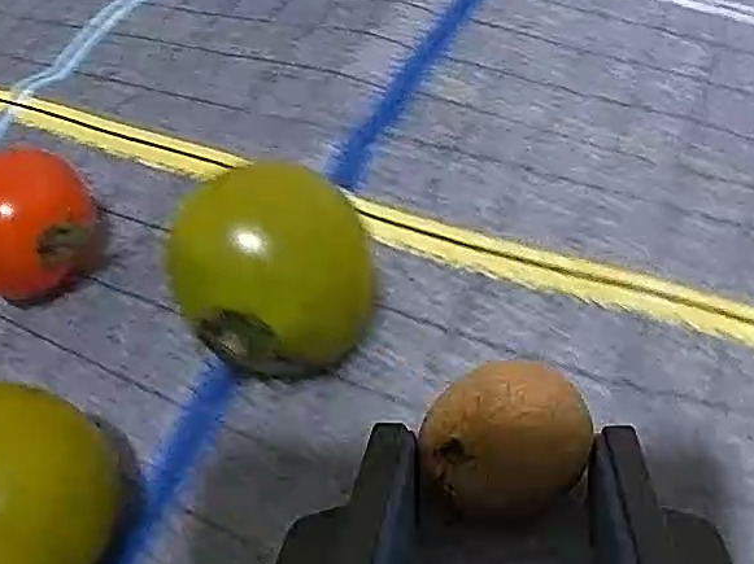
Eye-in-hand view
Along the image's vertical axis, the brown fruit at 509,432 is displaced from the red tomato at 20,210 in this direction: down.
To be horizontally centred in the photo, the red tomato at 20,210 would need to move right.
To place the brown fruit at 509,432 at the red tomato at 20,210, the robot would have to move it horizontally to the left in the image.
